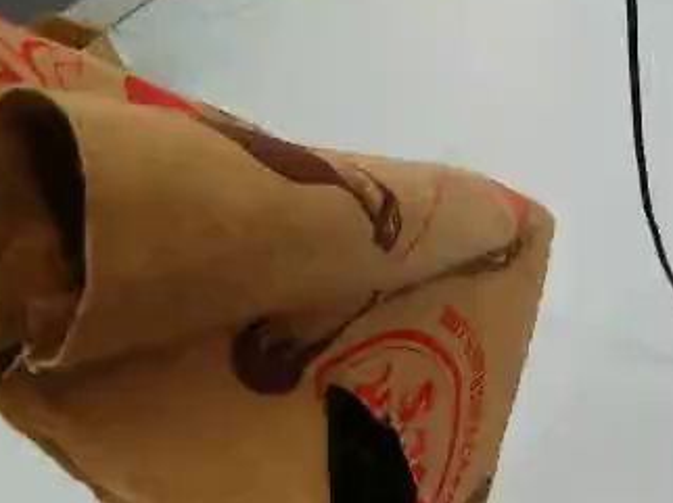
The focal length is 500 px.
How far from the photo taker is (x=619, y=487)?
2.785 feet

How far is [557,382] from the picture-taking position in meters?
0.988

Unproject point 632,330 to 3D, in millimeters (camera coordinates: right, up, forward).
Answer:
(606, -164, 1033)

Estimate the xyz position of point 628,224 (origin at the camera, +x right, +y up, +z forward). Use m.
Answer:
(0.674, 0.060, 1.201)

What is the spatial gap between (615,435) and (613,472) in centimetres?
7.2

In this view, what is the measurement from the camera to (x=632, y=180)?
4.138 feet

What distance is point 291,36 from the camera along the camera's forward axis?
1.956 meters

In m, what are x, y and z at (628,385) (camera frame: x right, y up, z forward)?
(0.566, -0.260, 0.962)

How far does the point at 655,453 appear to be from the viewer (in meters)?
0.876

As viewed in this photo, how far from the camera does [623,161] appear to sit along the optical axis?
4.320ft

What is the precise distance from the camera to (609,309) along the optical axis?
3.513 feet

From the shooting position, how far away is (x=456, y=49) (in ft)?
5.692

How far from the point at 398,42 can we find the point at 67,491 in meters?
1.650

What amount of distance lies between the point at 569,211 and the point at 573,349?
0.377 m

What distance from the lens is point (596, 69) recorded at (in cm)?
155.8
